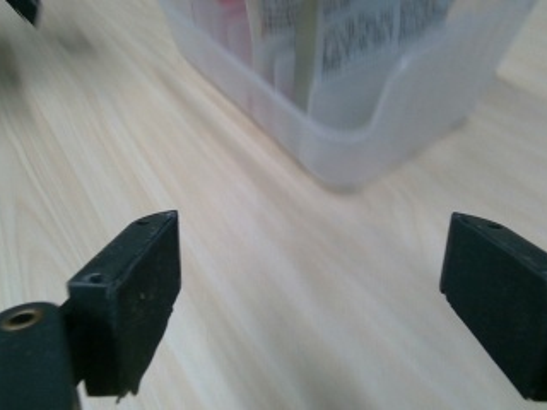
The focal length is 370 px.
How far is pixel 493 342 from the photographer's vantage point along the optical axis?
0.260 ft

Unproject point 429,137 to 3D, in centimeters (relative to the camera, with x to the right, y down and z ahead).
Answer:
(10.0, -4.3, 23.8)

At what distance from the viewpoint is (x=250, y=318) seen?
17.8cm

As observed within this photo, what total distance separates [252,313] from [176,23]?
0.210m

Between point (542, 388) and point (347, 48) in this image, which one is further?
point (347, 48)

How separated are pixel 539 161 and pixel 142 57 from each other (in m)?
0.311

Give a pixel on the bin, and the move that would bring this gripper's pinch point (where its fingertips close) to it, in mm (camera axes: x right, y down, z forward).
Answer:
[390, 103], offset (44, -55, 56)

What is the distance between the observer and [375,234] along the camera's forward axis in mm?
203

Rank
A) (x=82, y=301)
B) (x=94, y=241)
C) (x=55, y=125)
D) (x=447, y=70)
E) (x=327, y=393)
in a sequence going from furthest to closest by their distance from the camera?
(x=55, y=125), (x=94, y=241), (x=447, y=70), (x=327, y=393), (x=82, y=301)

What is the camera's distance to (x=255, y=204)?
0.219 meters

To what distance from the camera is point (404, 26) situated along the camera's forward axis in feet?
0.709

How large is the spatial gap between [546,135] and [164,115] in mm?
263

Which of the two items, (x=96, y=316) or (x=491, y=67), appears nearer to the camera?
(x=96, y=316)

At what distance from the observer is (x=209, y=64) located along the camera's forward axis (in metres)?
0.263

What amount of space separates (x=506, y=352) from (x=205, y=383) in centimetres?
12.6

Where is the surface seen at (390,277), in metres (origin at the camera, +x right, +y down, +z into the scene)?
(0.059, 0.037, 0.188)

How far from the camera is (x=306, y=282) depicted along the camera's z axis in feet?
0.617

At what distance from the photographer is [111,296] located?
62 millimetres
